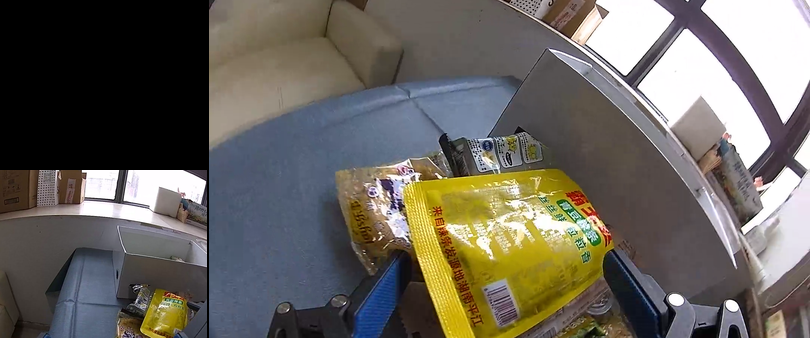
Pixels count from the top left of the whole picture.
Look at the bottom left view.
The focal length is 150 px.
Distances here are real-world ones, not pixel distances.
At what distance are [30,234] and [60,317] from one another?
0.41 metres

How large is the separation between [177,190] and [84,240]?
0.80 metres

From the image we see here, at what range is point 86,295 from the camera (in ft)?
1.11

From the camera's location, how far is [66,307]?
0.30 m

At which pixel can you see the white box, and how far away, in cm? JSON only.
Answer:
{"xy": [166, 267], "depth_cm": 30.0}

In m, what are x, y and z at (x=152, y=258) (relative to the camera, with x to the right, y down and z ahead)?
(0.101, 0.006, 0.292)

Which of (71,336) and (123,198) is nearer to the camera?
(71,336)

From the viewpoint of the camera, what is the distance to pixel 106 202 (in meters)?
0.96

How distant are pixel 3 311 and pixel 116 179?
1.09 metres

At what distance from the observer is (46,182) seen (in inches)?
27.34

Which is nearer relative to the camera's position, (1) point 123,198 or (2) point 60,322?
(2) point 60,322

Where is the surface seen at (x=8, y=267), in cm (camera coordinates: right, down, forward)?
(-47.1, 3.5, 61.7)

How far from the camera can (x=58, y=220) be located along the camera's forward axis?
535 mm

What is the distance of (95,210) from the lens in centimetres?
63.8

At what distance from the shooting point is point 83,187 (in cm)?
85.1

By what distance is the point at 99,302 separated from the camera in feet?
1.05

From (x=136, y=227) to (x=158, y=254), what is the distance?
13.2cm

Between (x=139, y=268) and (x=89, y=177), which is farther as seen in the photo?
(x=89, y=177)
